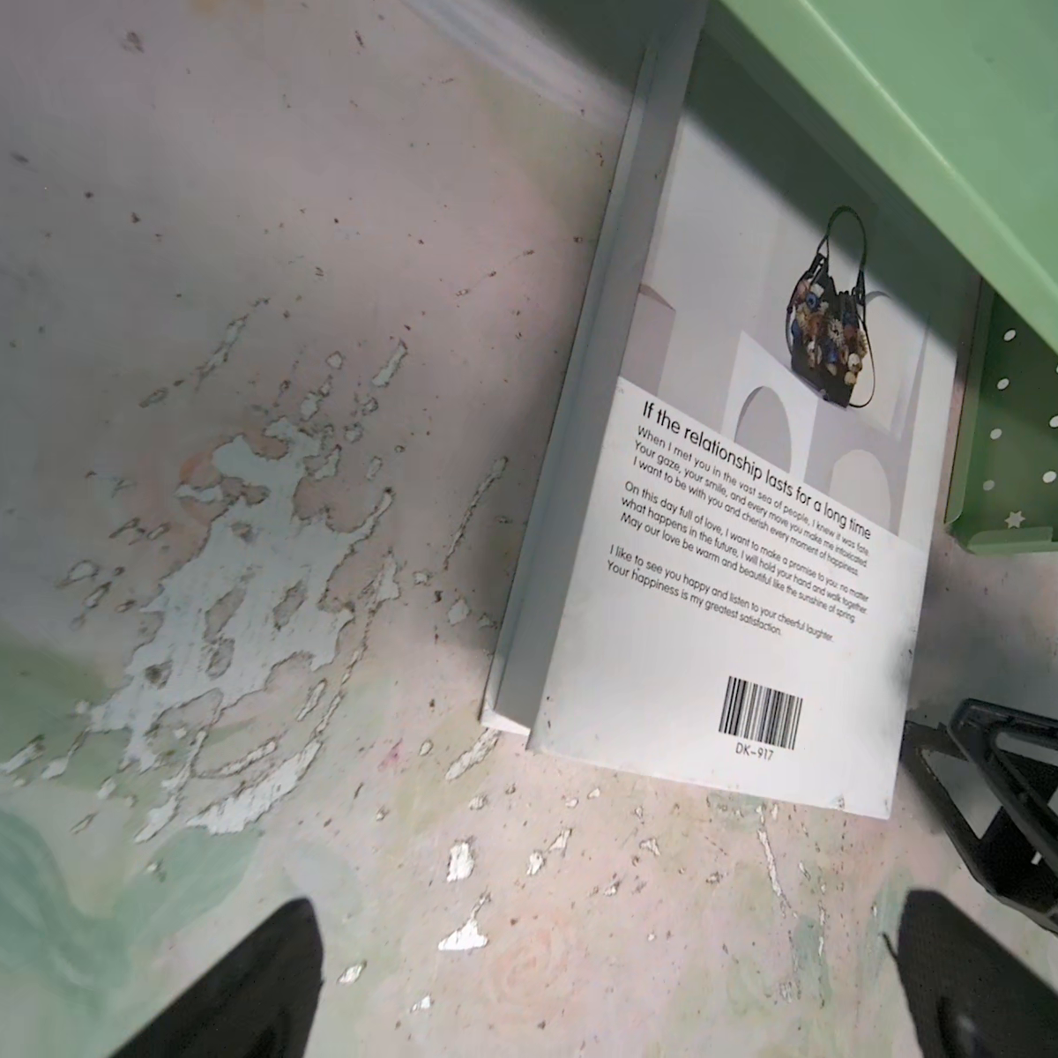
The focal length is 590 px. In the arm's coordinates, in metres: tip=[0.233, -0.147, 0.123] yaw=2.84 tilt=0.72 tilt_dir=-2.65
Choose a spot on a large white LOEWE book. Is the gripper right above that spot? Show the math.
Large white LOEWE book: at (704, 651)
Going straight down, the gripper lands at: (412, 757)
Offset right in the picture ≈ 0.082 m
Offset up in the picture ≈ 0.031 m
Picture right, in the arm's axes = (cos(yaw), sin(yaw)) = (cos(2.84), sin(2.84)) = (-0.955, 0.297)
Picture up, in the arm's axes = (-sin(yaw), cos(yaw)) = (-0.297, -0.955)
Move = offset right × picture right + offset up × picture up = 0.082 × (-0.955, 0.297) + 0.031 × (-0.297, -0.955) = (-0.088, -0.005) m
New position = tip + move = (0.233, -0.147) + (-0.088, -0.005) = (0.145, -0.152) m
Distance to move = √((-0.088)² + (-0.005)²) = 0.088 m
Lined up (within 0.02 m)? 0.088 ≥ 0.02, so no
